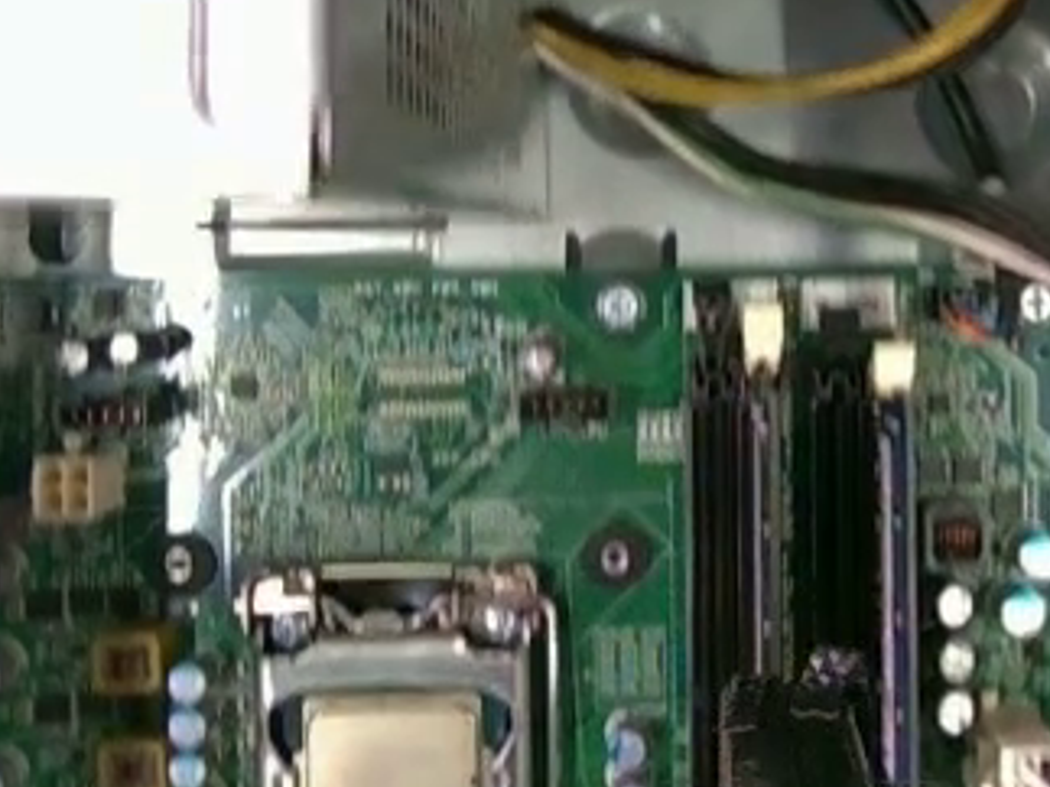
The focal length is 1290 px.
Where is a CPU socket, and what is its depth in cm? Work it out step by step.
Pixel: (404, 674)
Edge pixels: (265, 739), (553, 717)
Span in the image = sqrt((553 - 265)^2 + (739 - 717)^2) = 289 px
Real span: about 4.9 cm
Distance from the camera = focal length * real span / span in the image = 1290 * 4.9 / 289 = 21.9 cm
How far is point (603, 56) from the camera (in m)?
0.206
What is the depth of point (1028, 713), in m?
0.215
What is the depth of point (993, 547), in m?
0.221
